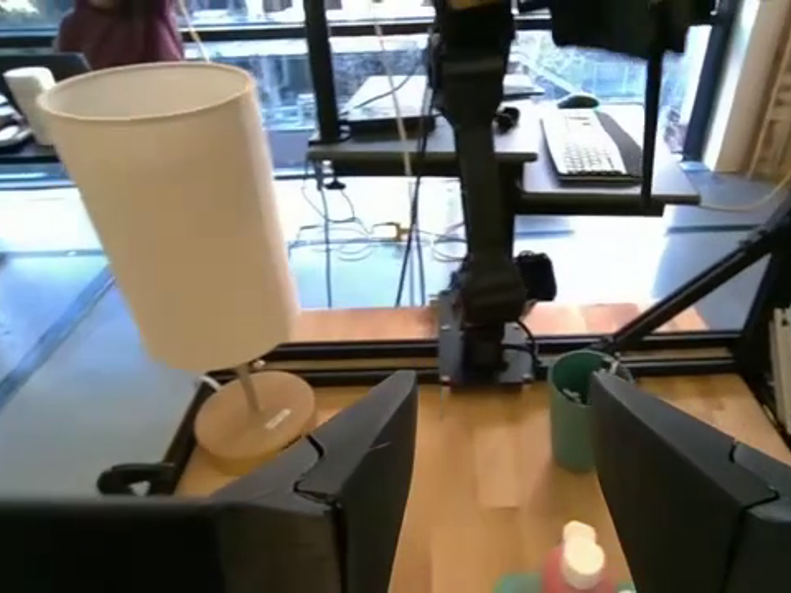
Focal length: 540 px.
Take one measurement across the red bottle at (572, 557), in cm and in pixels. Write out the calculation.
True size ~ 4.0 cm
Edges: (547, 557), (603, 557)
Size in the image = 603 - 547 = 56 px
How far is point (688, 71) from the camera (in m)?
3.224
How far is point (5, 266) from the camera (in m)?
2.598
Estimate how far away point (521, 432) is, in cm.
65.2
